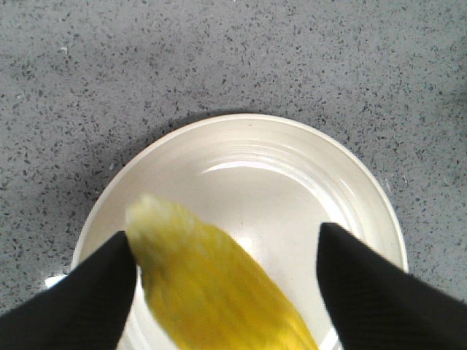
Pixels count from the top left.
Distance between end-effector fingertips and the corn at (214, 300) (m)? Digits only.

0.018

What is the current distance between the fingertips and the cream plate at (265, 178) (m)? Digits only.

0.114

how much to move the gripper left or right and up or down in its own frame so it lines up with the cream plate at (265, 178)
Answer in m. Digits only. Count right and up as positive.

(0.027, -0.024)

